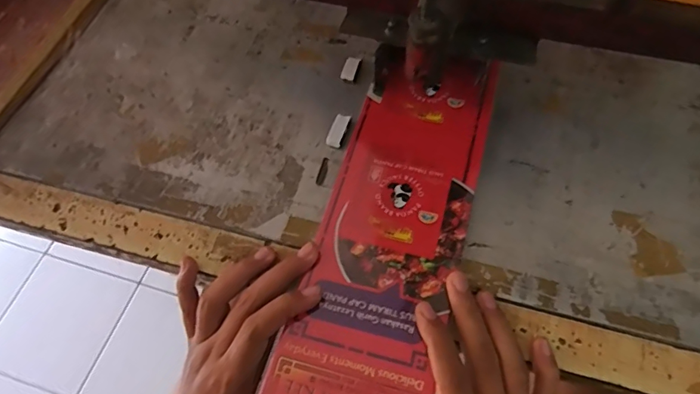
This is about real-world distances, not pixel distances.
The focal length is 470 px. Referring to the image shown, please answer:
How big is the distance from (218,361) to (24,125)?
0.273 m

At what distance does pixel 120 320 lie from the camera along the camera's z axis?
1318mm

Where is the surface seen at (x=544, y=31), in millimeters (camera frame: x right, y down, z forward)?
(148, -125, 344)

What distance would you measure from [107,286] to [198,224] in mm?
1138

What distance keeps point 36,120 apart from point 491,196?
388 millimetres

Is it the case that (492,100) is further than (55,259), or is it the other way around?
(55,259)

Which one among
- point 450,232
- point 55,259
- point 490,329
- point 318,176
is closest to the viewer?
point 490,329

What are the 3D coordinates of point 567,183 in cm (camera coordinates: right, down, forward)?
(16.7, -1.0, 34.8)

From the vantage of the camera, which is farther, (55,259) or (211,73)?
(55,259)

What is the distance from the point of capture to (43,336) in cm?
131.1

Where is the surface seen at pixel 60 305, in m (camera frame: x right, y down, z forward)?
(-0.777, 0.291, 1.328)

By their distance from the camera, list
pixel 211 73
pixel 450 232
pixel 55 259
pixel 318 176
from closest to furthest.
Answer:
pixel 450 232
pixel 318 176
pixel 211 73
pixel 55 259

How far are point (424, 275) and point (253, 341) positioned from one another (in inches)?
4.77

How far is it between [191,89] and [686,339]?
16.69 inches

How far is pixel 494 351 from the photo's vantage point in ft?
0.959

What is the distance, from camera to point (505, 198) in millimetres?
347

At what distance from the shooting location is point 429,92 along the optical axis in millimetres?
395

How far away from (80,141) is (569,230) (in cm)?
39.7

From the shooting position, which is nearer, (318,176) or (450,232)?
(450,232)

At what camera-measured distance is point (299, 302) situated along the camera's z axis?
31.4 centimetres

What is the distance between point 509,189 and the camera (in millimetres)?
349

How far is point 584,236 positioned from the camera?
1.077 feet

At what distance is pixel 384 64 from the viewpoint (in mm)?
396
